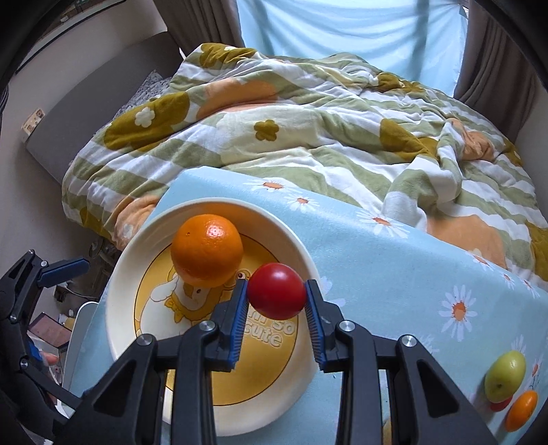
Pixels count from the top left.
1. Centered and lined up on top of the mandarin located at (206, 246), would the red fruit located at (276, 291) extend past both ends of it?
no
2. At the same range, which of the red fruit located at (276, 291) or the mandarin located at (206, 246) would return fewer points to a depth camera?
the red fruit
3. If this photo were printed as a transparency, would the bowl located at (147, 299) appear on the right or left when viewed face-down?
right
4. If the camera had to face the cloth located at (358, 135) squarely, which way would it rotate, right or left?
right
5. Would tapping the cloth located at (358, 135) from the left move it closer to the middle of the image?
no
